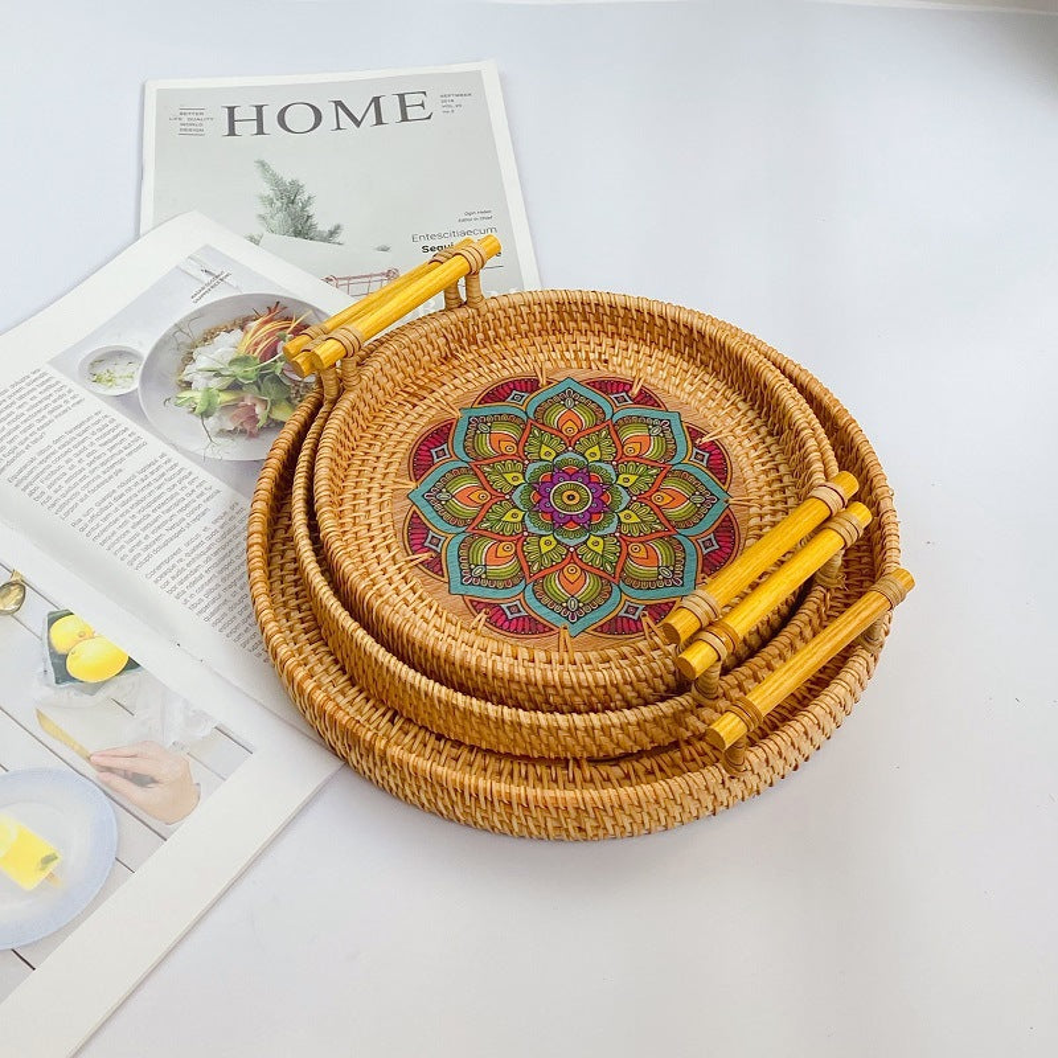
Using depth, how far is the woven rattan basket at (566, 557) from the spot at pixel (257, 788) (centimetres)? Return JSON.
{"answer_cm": 17.9}
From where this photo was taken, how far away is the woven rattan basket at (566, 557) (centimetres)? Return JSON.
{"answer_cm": 79.8}
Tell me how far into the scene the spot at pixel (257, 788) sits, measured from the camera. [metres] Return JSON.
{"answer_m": 0.760}
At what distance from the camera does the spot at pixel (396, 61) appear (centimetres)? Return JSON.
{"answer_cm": 104.8}
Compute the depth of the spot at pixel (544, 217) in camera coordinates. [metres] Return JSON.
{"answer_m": 0.982}
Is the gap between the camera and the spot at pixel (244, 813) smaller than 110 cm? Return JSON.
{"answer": true}
